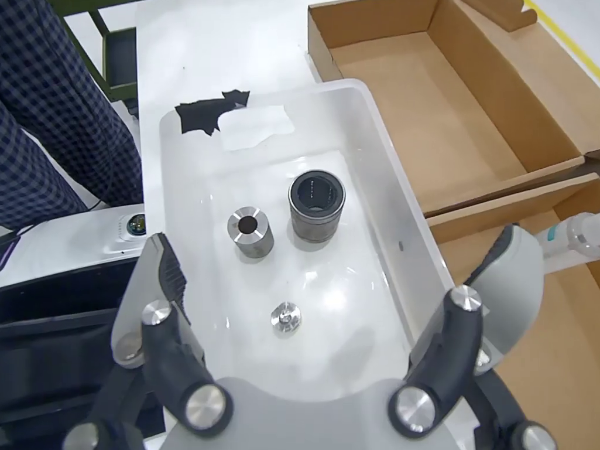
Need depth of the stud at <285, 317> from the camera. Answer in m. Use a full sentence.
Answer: The depth of the stud at <285, 317> is 0.246 m.
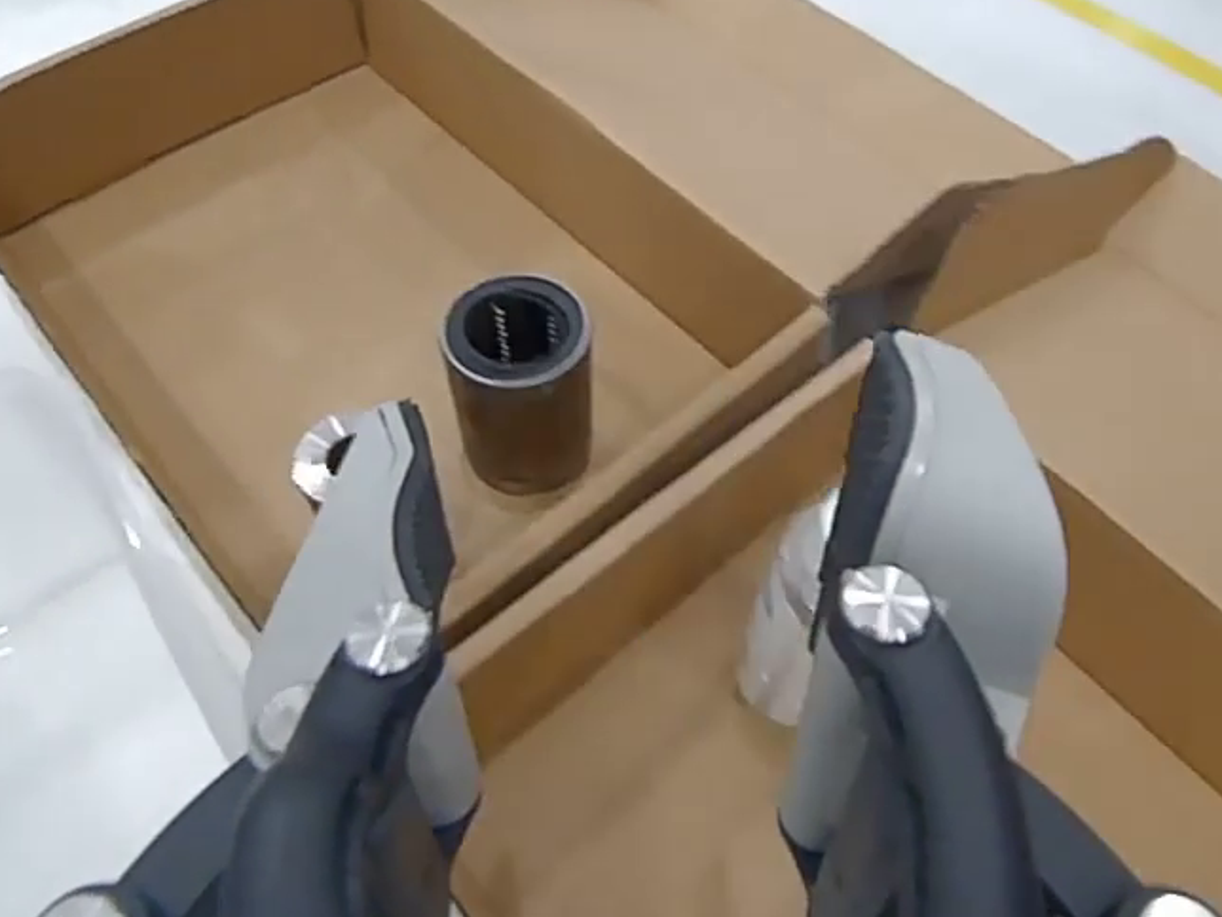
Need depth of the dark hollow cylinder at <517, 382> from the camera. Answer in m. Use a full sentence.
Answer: The depth of the dark hollow cylinder at <517, 382> is 0.300 m.
